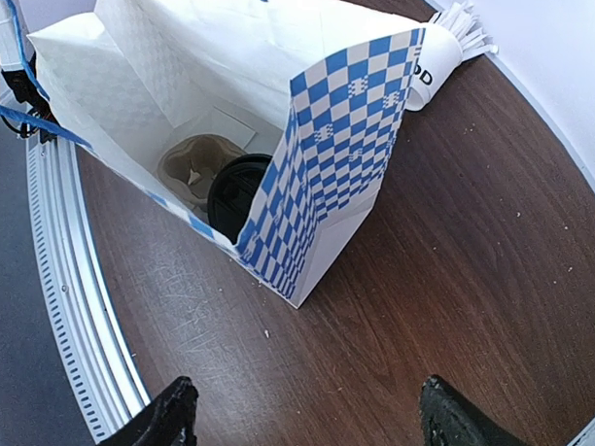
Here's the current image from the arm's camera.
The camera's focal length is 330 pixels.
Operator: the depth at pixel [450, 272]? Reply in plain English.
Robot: 36.3cm.
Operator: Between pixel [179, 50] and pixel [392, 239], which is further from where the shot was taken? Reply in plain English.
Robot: Pixel [392, 239] is further.
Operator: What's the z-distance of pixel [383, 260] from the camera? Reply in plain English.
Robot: 37.7cm or so.
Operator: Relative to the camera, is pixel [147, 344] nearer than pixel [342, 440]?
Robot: No.
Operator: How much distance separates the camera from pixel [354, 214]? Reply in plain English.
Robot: Around 35.3cm.
